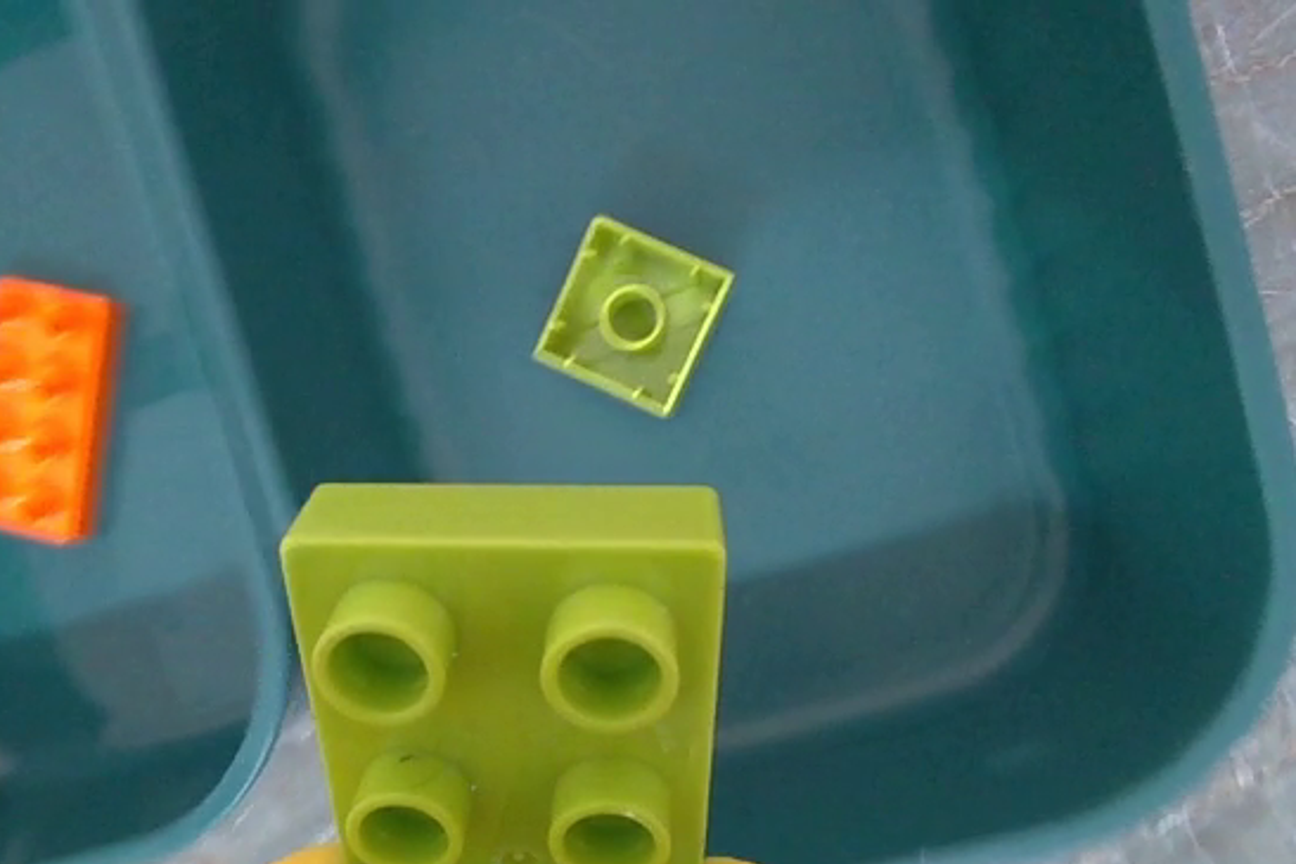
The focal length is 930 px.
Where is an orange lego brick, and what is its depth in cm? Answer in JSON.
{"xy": [34, 439], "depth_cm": 23.8}
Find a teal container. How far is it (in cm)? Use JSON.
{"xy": [982, 413], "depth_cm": 20.6}
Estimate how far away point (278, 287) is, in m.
0.19
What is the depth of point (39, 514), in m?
0.24
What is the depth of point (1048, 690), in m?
0.18
